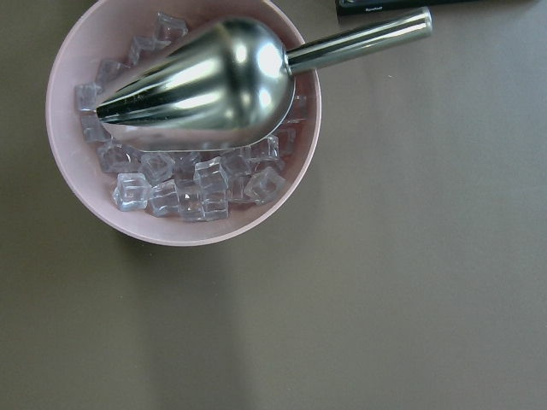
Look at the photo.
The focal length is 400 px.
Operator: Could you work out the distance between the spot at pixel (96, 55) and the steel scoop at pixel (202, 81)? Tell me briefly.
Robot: roughly 4.1 inches
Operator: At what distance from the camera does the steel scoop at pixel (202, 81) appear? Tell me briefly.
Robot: Around 10.7 inches.
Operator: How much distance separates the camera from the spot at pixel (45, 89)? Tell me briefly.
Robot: About 15.0 inches from the camera.
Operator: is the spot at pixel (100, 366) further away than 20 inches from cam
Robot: Nope.
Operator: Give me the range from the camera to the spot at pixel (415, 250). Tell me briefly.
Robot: Depth: 14.8 inches.
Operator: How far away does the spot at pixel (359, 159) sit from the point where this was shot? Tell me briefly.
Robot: I'd estimate 14.9 inches.
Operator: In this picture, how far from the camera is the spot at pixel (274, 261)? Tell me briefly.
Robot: About 14.9 inches.
